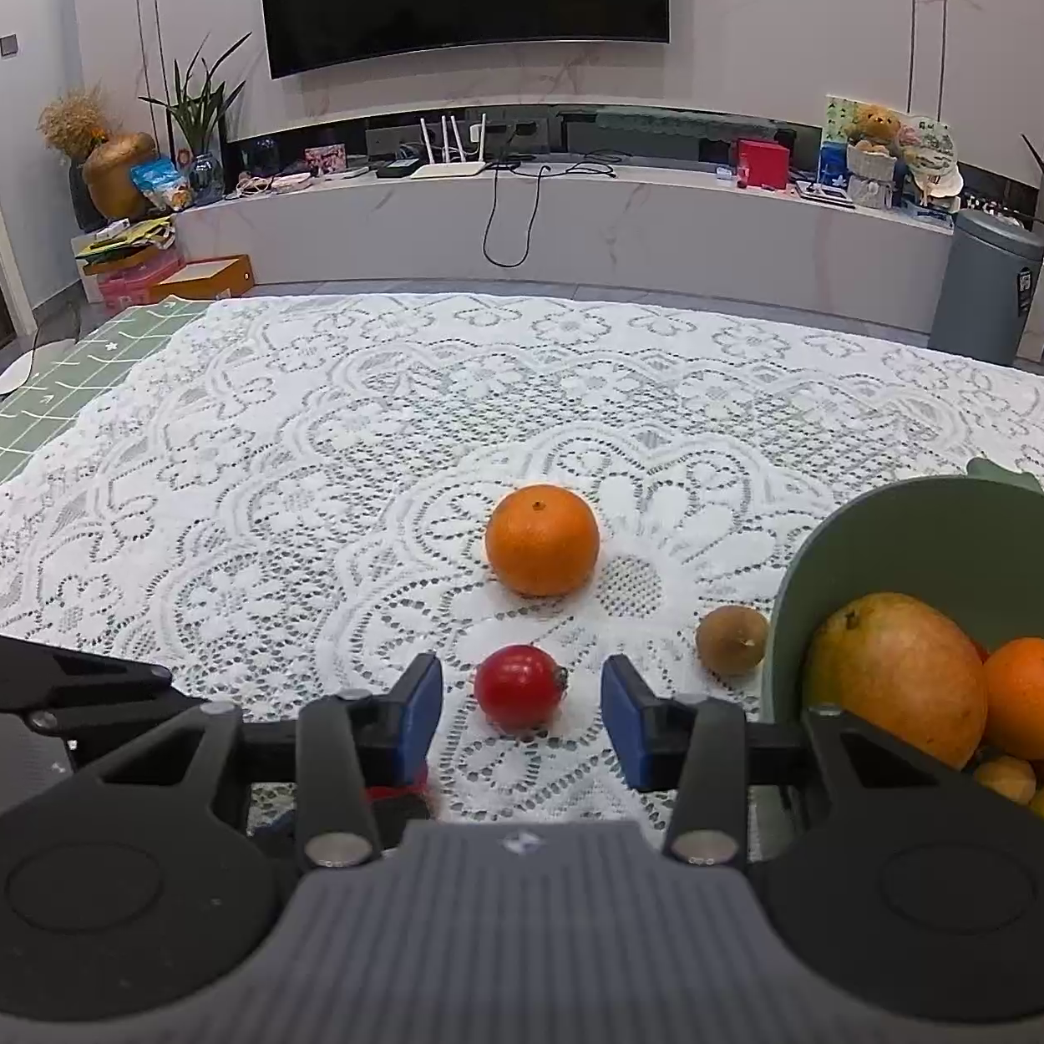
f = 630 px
**Question:** Trading the positions of the brown kiwi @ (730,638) and the orange @ (544,529), which of them, the brown kiwi or the orange @ (544,529), moves to the left?
**Answer:** The brown kiwi.

**Question:** In a mirror-image copy of the picture, is the brown kiwi farther right than the orange @ (544,529)?
**Answer:** No.

**Question:** If you swept your gaze across the photo from one side edge to the other, which edge, right or left, should you start from to reach the grey bin @ (994,261) as early as possible?
**Answer:** Right.

